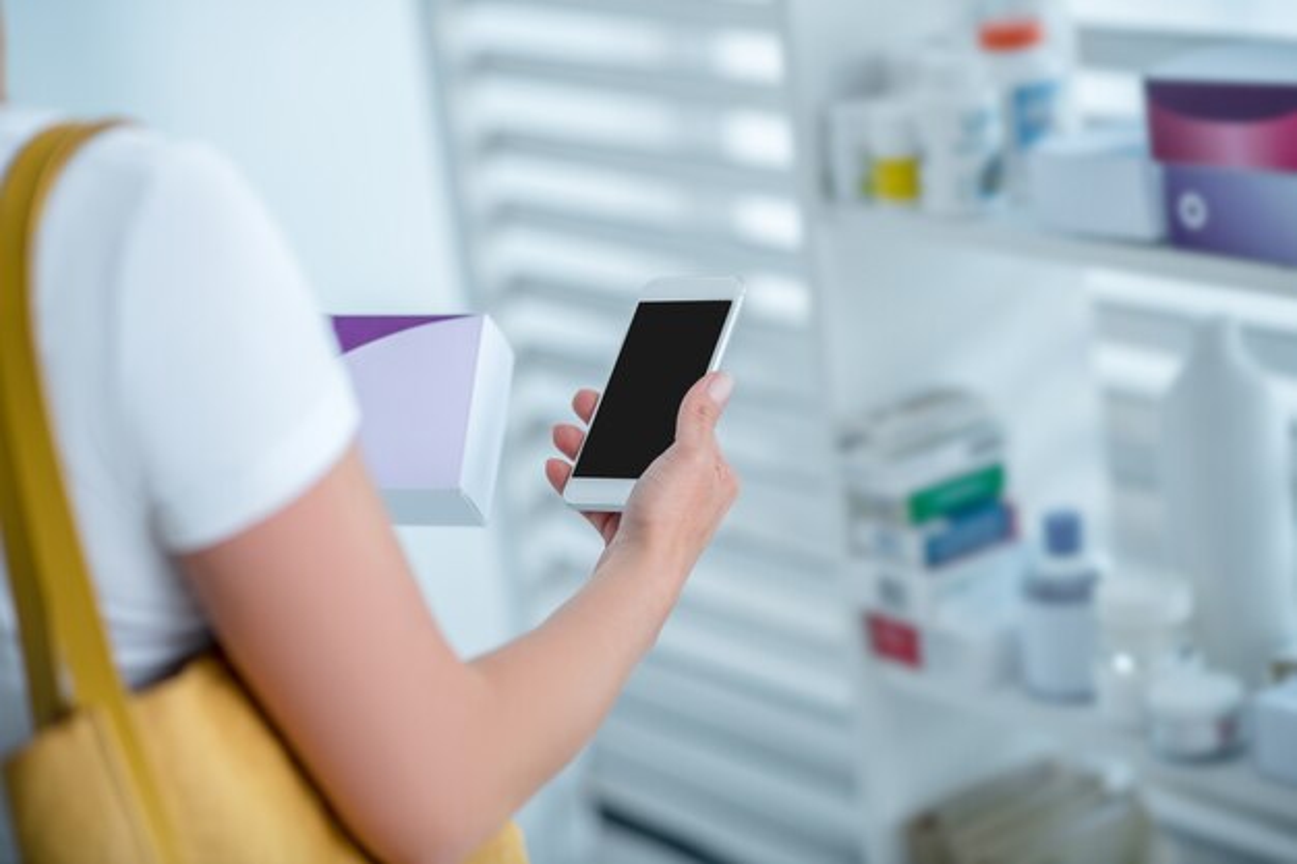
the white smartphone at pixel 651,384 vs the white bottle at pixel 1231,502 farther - The white bottle
